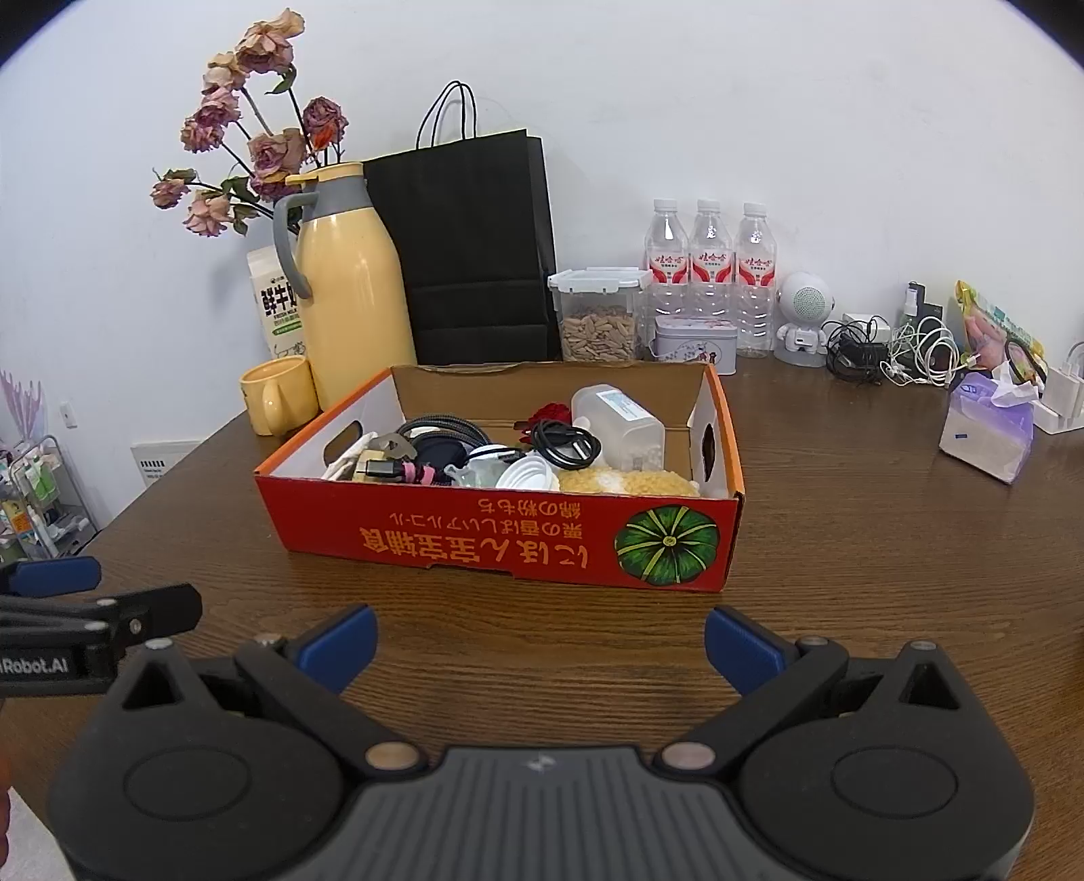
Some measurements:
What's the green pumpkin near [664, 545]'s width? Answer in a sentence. The true width of the green pumpkin near [664, 545] is 5.8 centimeters.
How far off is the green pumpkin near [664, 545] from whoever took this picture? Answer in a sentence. In this image, the depth of the green pumpkin near [664, 545] is roughly 27.6 centimeters.
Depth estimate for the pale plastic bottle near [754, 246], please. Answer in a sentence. From where the picture was taken, the pale plastic bottle near [754, 246] is about 59.2 centimeters away.
